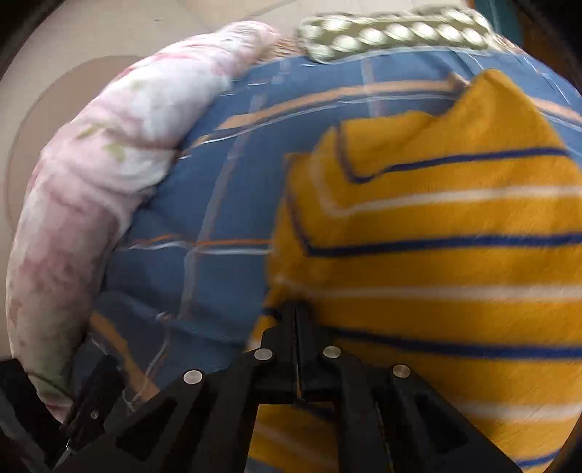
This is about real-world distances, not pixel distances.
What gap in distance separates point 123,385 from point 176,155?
382 millimetres

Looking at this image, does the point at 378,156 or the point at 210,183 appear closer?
the point at 378,156

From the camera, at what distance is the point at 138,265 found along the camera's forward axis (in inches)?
9.13

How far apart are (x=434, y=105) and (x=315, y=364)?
0.841 feet

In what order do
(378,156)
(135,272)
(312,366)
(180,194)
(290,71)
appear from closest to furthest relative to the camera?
(312,366), (378,156), (135,272), (180,194), (290,71)

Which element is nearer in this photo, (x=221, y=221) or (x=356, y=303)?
(x=356, y=303)

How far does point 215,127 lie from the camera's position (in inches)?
13.12

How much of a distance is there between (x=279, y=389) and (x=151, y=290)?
0.198 m

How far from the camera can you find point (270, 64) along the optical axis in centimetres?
40.5

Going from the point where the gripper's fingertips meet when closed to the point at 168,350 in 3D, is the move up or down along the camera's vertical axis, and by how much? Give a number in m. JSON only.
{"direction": "down", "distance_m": 0.053}

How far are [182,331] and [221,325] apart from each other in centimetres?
4.5

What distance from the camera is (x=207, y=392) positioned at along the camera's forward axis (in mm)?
61

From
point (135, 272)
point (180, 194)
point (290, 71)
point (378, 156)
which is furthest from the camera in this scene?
point (290, 71)

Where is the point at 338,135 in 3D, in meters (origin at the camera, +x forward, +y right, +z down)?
(0.151, 0.039, -0.088)

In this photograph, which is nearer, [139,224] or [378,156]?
[378,156]

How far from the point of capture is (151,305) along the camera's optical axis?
0.197 metres

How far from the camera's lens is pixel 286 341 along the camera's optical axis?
8.8 centimetres

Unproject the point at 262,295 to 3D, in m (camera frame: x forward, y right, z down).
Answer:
(0.155, -0.018, 0.031)

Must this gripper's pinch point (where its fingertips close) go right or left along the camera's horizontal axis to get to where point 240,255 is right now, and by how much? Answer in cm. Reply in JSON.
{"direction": "left", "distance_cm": 4.0}

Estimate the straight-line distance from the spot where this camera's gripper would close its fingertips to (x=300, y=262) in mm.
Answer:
31

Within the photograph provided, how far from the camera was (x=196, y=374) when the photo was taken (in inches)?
2.56

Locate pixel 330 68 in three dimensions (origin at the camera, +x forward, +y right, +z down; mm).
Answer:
(280, 74, -308)

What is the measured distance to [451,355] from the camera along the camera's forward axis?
0.066 m

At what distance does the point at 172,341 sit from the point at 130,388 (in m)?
0.099

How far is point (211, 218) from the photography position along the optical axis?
22.1cm

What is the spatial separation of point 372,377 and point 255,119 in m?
0.331

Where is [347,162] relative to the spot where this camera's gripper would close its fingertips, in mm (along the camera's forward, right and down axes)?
(8, 39, -95)
